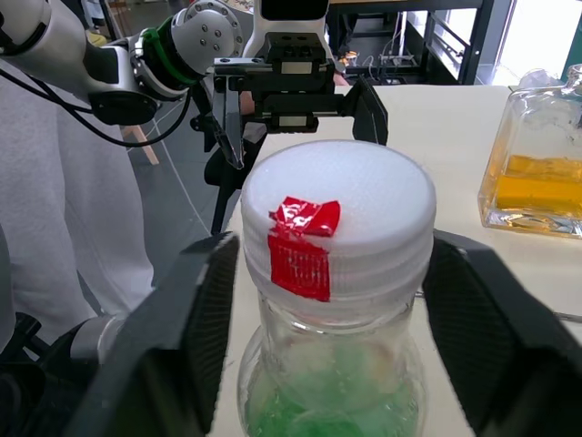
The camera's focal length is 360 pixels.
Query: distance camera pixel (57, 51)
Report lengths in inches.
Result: 11.6 inches, roughly.
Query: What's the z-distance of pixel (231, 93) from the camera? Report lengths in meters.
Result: Maybe 0.223 meters.
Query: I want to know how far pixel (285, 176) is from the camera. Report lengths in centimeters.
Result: Depth: 7.9 centimeters.
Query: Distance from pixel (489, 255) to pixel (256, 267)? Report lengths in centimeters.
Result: It's about 4.8 centimeters.
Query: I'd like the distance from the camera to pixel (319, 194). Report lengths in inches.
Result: Maybe 2.8 inches.
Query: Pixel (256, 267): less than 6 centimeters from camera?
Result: No.
